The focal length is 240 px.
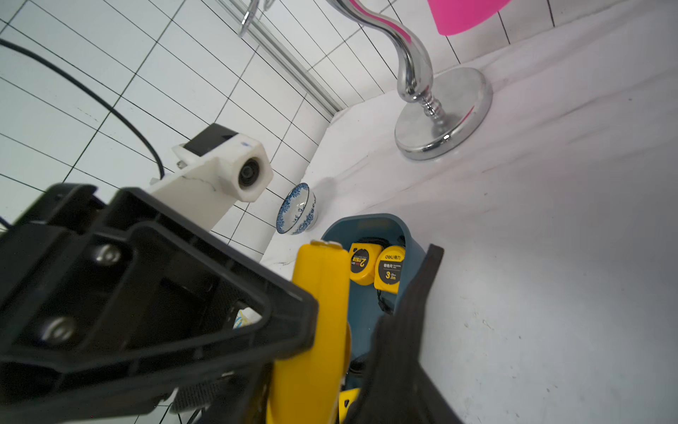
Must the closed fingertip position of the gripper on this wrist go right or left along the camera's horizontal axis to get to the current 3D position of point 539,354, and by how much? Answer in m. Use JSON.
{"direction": "right", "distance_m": 0.166}

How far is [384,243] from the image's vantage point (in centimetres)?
34.3

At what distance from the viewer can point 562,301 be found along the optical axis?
19.2 cm

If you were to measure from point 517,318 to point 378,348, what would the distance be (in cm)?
22.3

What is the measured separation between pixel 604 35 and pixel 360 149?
372 millimetres

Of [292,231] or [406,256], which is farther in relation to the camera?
[292,231]

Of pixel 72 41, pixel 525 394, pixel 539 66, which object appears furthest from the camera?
pixel 72 41

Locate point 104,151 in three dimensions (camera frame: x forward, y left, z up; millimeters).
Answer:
(488, 464, 118)

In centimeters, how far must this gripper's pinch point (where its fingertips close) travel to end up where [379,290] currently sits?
22.6

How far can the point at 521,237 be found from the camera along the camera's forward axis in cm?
23.2

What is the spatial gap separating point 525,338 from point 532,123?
22.0 centimetres

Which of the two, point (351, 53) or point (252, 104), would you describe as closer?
point (351, 53)

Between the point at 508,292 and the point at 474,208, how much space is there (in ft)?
0.313

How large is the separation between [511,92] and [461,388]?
33.5 cm

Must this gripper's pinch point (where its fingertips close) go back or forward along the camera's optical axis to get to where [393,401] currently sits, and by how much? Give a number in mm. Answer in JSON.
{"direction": "back", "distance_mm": 46}

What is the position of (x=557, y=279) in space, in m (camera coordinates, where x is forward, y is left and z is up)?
(0.200, -0.192, -0.053)

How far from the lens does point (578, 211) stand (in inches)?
8.24

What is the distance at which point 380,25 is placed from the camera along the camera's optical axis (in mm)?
282

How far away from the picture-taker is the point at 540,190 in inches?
9.39

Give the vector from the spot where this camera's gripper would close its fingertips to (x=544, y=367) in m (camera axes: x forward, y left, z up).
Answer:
(0.088, -0.165, -0.061)

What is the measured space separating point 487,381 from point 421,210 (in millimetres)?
193

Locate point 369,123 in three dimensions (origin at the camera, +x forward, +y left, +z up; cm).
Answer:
(57.2, -9.4, 20.0)

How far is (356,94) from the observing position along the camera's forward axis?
64.7 centimetres

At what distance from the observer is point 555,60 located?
0.287 metres

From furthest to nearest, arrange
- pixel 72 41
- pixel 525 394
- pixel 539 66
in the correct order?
pixel 72 41 → pixel 539 66 → pixel 525 394

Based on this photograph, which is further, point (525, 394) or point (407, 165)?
point (407, 165)

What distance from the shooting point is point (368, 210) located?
0.426 m
